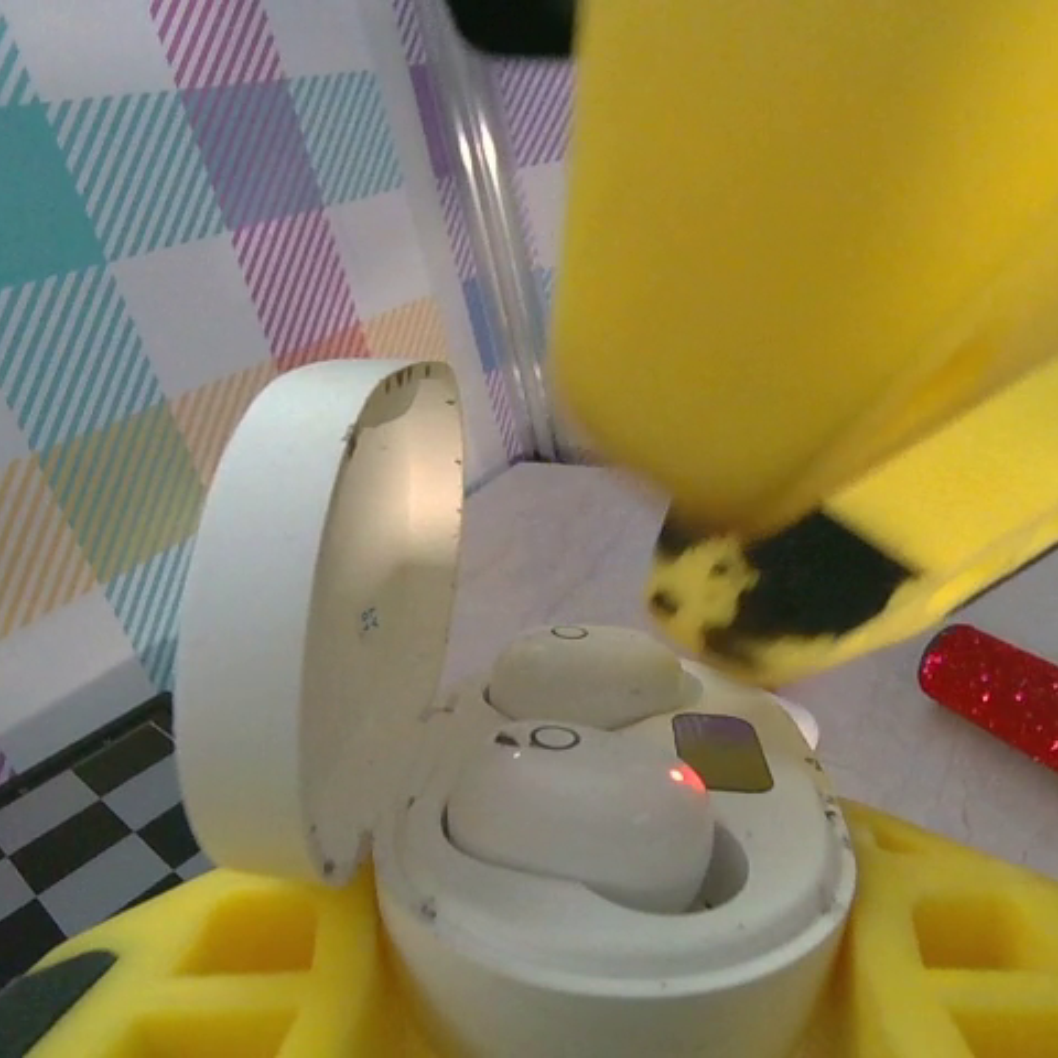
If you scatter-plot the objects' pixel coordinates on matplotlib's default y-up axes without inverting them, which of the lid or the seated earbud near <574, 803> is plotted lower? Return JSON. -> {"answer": "the lid"}
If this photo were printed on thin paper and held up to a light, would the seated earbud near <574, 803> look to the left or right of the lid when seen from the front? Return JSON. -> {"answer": "right"}
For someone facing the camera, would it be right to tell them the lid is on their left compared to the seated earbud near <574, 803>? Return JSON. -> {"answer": "no"}
